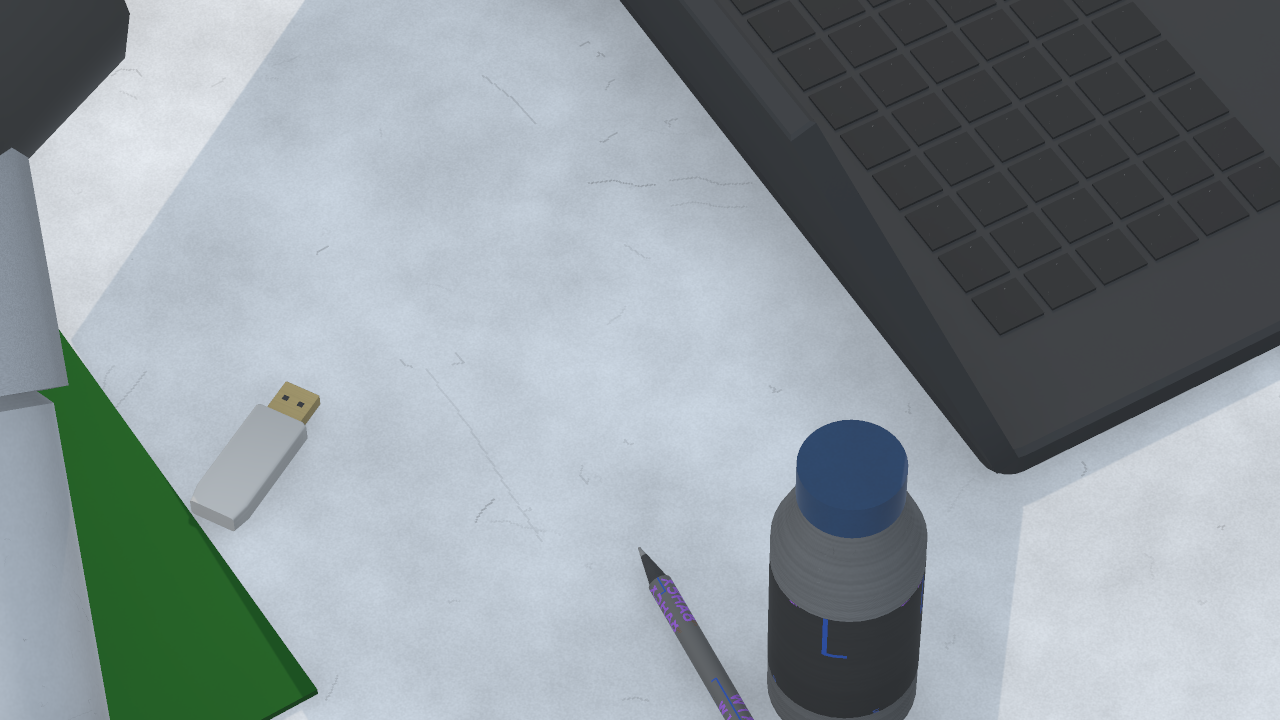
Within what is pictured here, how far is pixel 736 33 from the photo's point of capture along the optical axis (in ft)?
3.508

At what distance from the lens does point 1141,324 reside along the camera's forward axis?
1.258 metres

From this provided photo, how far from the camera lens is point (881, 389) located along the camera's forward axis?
4.130ft

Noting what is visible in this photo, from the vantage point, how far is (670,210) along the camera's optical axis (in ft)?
4.274

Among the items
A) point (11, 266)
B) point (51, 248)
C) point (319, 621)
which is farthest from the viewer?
point (51, 248)

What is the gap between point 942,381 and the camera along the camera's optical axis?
3.855 feet

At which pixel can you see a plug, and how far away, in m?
(255,458), 1.236 m

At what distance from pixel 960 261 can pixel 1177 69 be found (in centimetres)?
10.6

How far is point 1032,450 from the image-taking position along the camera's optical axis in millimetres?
1232

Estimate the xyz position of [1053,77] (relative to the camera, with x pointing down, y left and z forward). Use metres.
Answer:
(-0.090, -0.132, 1.317)

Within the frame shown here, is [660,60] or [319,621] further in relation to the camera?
[660,60]

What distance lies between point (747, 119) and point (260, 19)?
0.248 m

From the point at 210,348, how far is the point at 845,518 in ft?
0.837

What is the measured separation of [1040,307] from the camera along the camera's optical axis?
1262 millimetres

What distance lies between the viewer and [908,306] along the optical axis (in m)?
1.137

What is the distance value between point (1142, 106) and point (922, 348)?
0.189 metres

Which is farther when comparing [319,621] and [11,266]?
[319,621]

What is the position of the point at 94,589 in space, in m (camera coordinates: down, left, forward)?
(0.067, 0.160, 1.215)
